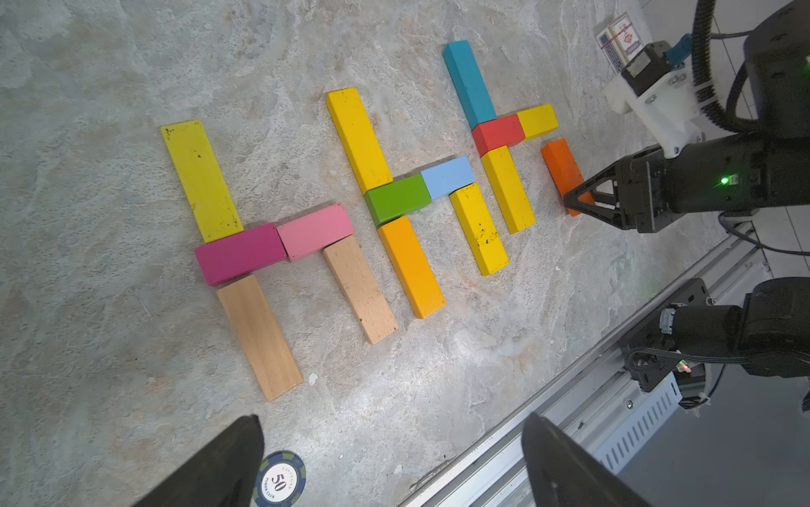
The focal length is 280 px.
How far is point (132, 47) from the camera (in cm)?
21.8
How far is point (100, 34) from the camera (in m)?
0.212
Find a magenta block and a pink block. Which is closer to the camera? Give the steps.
Magenta block: pixel (238, 254), depth ~ 22.3 cm
Pink block: pixel (314, 231), depth ~ 24.7 cm
Depths: 22.3 < 24.7
Answer: magenta block
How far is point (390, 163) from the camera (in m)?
0.284
